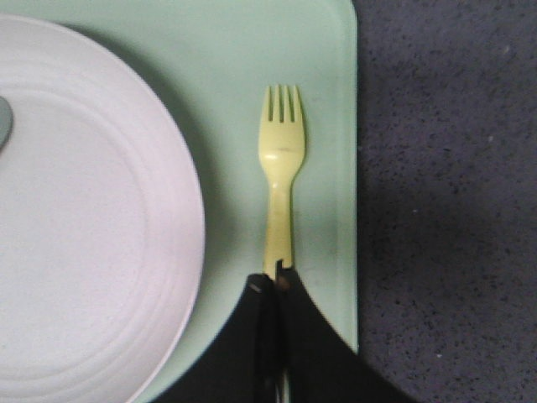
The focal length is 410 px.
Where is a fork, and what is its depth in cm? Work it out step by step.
Pixel: (282, 138)
Edge pixels: (281, 96), (281, 267)
Size in the image = 267 - 96 = 171 px
Physical size ≈ 9.7 cm
Distance from the camera = focal length * physical size / size in the image = 410 * 9.7 / 171 = 23.3 cm
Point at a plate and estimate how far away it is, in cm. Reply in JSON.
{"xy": [103, 237], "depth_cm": 23.3}
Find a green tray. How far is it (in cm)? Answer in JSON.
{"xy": [210, 56], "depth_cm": 23.9}
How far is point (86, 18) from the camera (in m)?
0.240
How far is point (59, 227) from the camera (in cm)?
23.3
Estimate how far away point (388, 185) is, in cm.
23.4
